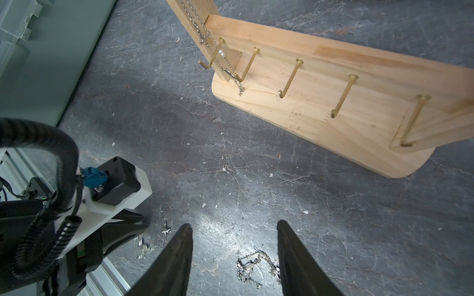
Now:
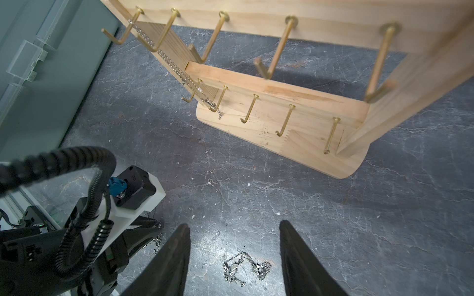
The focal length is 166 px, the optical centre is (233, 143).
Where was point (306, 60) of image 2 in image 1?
[356, 25]
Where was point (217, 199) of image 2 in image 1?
[232, 189]
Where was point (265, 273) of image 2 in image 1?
hidden
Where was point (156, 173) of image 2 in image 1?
[164, 153]
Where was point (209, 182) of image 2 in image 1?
[223, 168]
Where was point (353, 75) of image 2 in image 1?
[420, 46]
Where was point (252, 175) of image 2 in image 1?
[276, 164]
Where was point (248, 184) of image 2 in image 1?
[270, 175]
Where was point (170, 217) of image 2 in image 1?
[178, 203]
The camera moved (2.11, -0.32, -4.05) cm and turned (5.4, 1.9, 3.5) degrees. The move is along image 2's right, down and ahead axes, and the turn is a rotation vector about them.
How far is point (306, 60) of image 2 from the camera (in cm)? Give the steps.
In image 1: (356, 25)
Lens distortion: small, but non-square pixels can throw off triangulation
Depth ≈ 26.5 cm
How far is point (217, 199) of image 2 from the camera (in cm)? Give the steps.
In image 1: (232, 189)
Lens distortion: small
Without the rotation = (232, 189) rotated by (-5.4, -1.9, -3.5) degrees = (230, 207)
Shift in x = 230 − 217 = 13 px
Pixels from centre = 230 − 233 = -3 px
Depth = (focal length × move right − pixels from centre × move ahead) ÷ shift = (166 × 2.11 − (-3) × (-4.05)) ÷ 13 = (350.26 − 12.15) ÷ 13 = 338.11 ÷ 13 = 26.0 cm
